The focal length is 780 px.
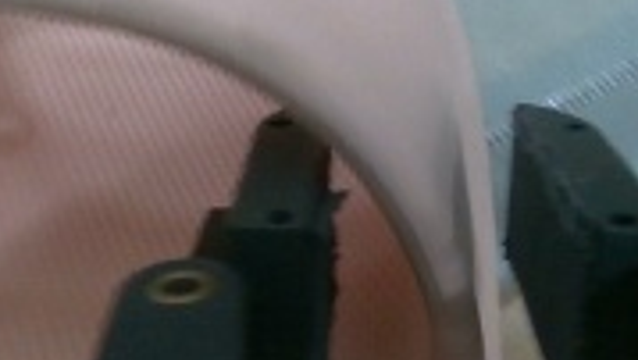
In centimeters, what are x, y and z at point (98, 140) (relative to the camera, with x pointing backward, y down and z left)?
(-14.6, -0.7, 4.1)

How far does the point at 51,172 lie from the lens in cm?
14.1

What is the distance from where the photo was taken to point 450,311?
0.284 ft

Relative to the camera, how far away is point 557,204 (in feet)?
0.269

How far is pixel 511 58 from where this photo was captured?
0.578ft

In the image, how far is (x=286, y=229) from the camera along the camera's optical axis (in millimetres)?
78

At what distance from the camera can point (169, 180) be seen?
0.145 m

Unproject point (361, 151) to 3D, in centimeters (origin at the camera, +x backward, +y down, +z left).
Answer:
(-8.4, -0.3, -0.5)

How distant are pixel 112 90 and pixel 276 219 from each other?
3.19 inches

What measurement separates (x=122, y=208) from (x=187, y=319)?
0.249 ft

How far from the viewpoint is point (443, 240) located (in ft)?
0.284

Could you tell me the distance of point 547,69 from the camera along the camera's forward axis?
17.5 cm

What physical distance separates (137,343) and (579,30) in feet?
0.482

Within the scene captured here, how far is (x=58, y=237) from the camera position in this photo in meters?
0.135

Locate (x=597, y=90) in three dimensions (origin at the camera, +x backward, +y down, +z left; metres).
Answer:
(-0.173, -0.020, -0.064)

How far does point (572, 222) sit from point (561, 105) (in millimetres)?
98
